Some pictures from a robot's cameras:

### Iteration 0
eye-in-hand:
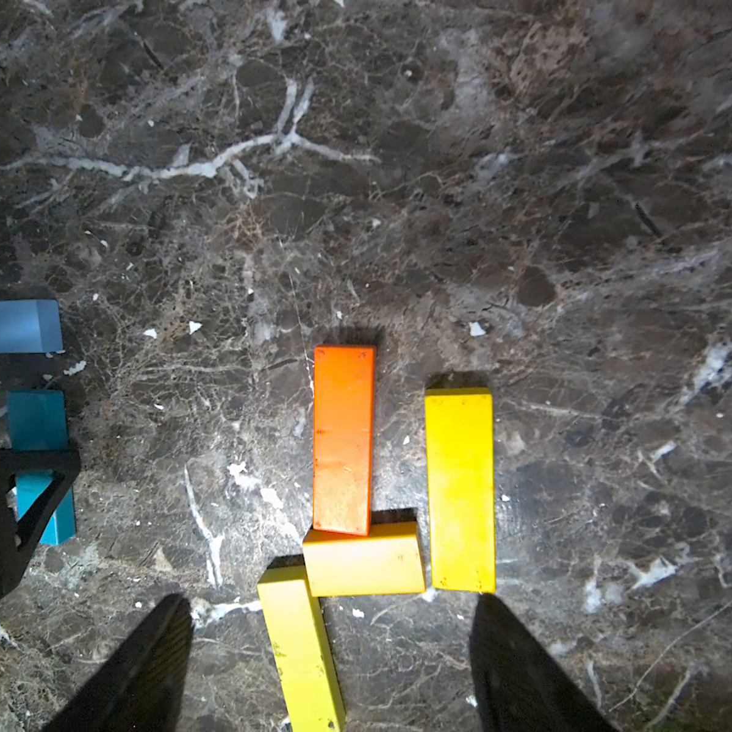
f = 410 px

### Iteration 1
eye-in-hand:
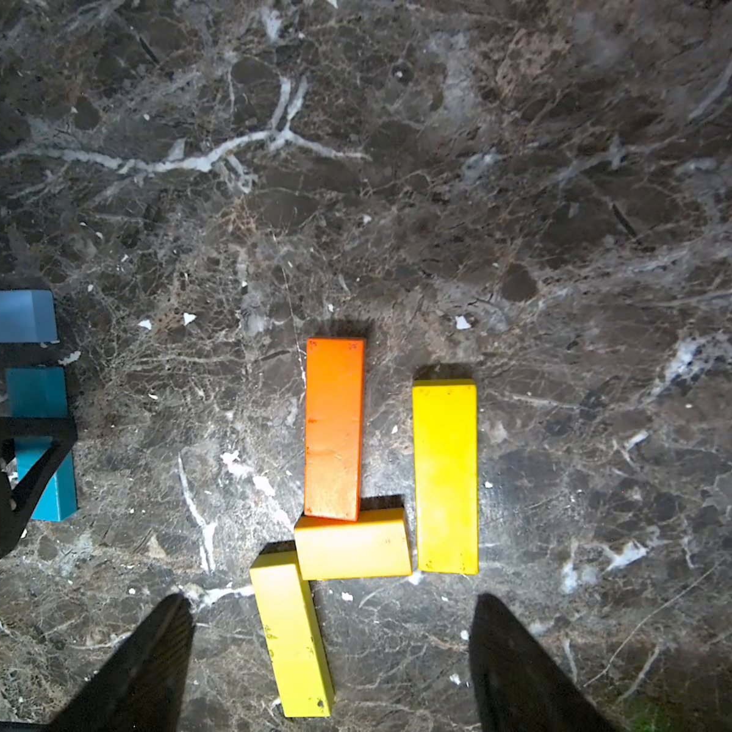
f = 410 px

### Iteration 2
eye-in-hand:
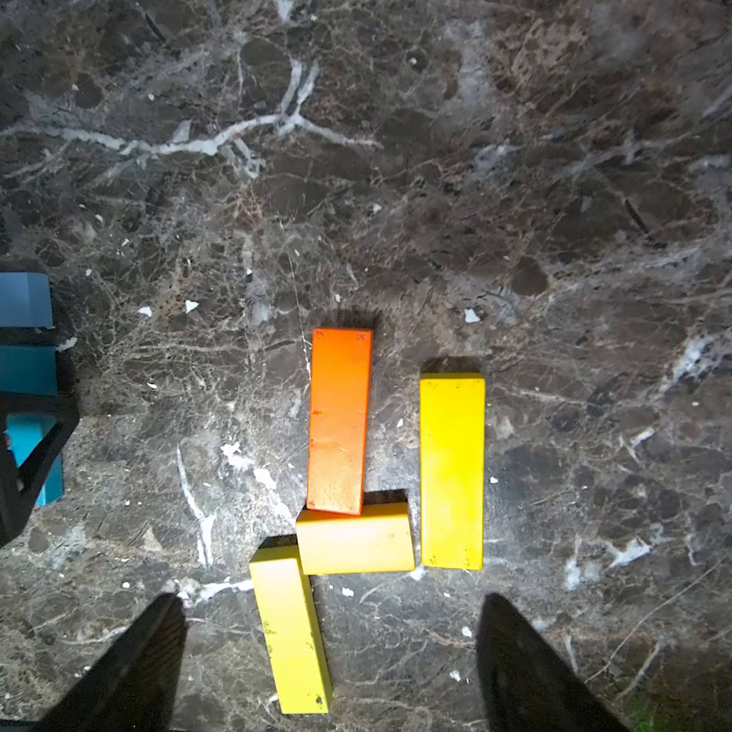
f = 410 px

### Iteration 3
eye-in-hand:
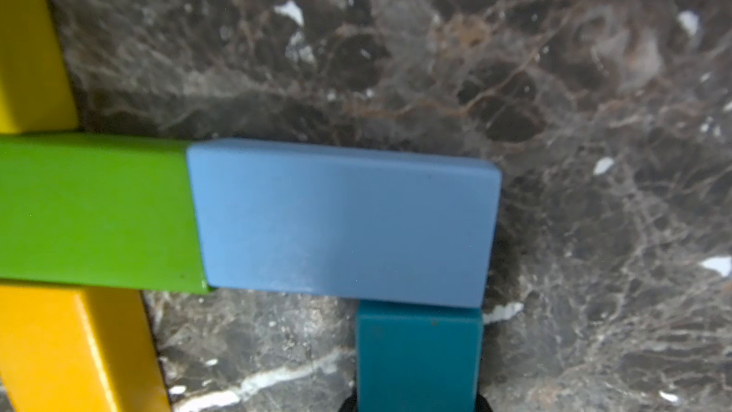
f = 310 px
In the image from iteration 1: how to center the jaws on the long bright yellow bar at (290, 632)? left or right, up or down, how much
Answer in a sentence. The horizontal and vertical correction to target the long bright yellow bar at (290, 632) is 2.1cm to the left and 13.9cm down.
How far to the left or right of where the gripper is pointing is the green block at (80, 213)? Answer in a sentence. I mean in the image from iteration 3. The side-to-side move that centers the gripper on the green block at (80, 213) is 6.8cm to the left.
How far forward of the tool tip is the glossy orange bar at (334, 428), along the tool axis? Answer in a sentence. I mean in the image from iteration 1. Looking down the gripper's axis, the fingertips are behind the glossy orange bar at (334, 428) by 11.4cm.
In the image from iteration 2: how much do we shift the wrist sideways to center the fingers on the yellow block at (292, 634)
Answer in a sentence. The lateral offset of the yellow block at (292, 634) from the gripper fingertips is 2.0cm to the left.
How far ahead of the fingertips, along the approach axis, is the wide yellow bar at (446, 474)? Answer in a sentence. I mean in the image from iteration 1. The along-axis distance from the fingertips to the wide yellow bar at (446, 474) works out to 9.7cm.
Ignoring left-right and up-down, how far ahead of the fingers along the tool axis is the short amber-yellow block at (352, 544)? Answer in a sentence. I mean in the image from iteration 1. The forward distance from the fingertips along the approach axis to the short amber-yellow block at (352, 544) is 9.4cm.
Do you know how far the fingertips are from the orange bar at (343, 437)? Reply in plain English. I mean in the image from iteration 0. Straight-line range from the fingertips to the orange bar at (343, 437): 11.0cm.
